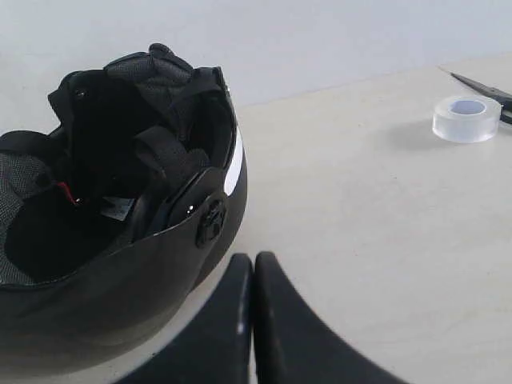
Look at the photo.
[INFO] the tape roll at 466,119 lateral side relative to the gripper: Right.
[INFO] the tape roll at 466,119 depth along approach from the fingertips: 35.2 cm.
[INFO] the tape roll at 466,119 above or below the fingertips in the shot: Above.
